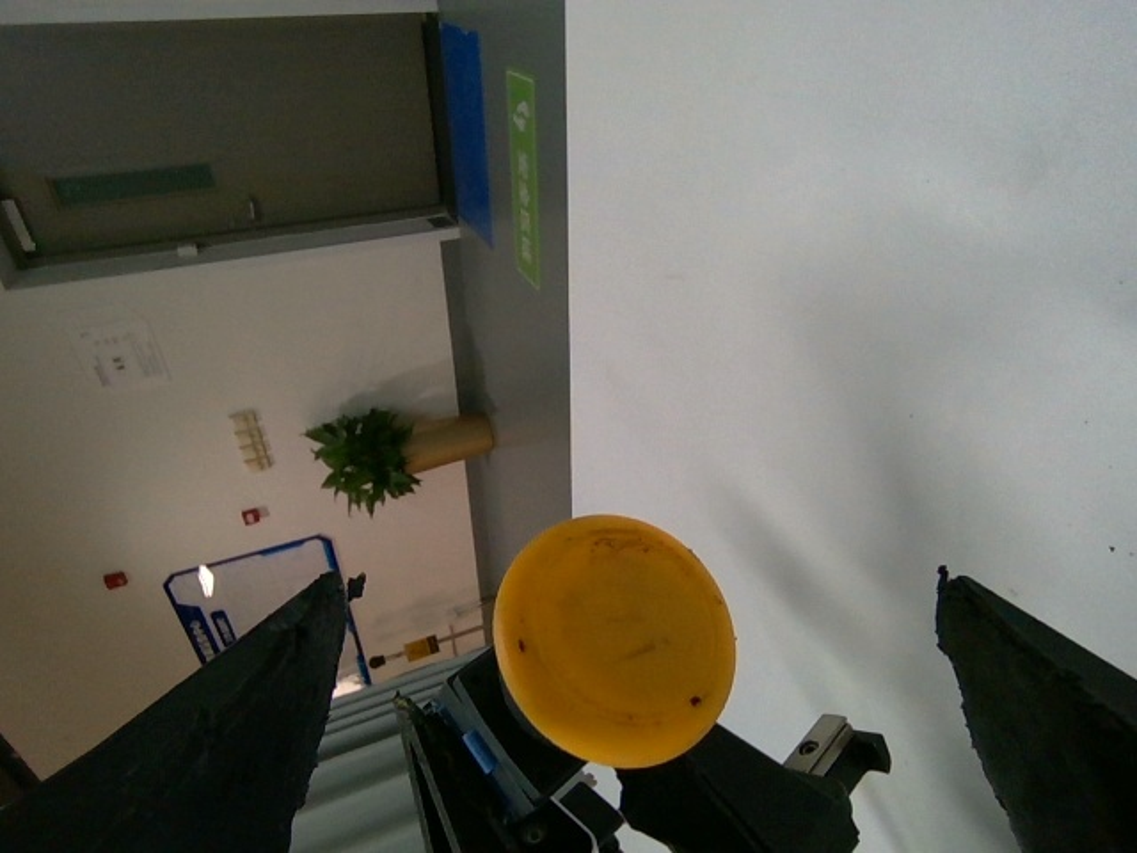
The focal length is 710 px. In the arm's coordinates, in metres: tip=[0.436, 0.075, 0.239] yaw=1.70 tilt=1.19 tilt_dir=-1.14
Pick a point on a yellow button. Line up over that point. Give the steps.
Yellow button: pixel (613, 631)
Spot straight below the gripper: (624, 593)
Gap right in the picture ~ 0.003 m
Gap up in the picture ~ -0.003 m
Picture right, in the arm's axes = (cos(yaw), sin(yaw)) = (cos(1.70), sin(1.70)) = (-0.129, 0.992)
Picture up, in the arm's axes = (-sin(yaw), cos(yaw)) = (-0.992, -0.129)
Move = gap right * picture right + gap up * picture up = 0.003 * (-0.129, 0.992) + (-0.003) * (-0.992, -0.129) = (0.003, 0.003) m
Target = tip + move = (0.436, 0.075) + (0.003, 0.003) = (0.439, 0.078) m
Distance to move = sqrt(0.003**2 + 0.003**2) = 0.004 m
Lined up before moving (within 0.02 m)? 0.004 < 0.02, so yes
